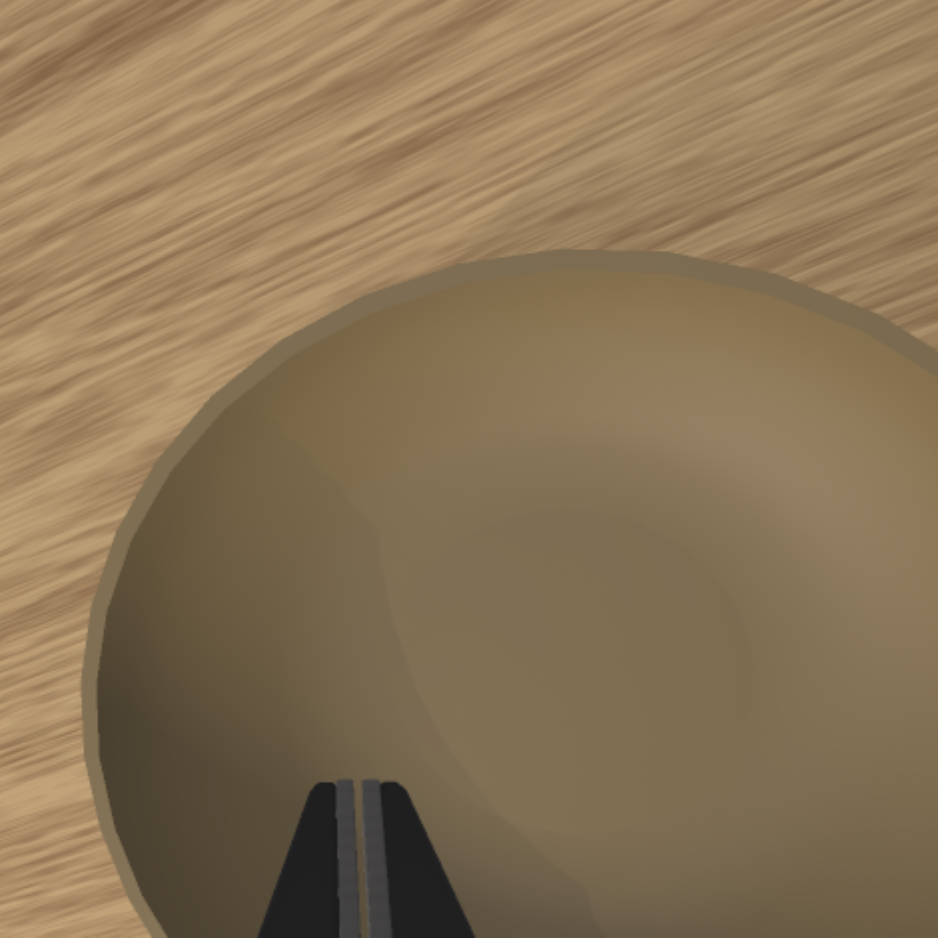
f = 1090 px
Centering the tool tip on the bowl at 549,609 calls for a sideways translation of 43mm right.
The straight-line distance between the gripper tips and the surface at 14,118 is 173mm.
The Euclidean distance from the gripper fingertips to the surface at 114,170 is 160mm.
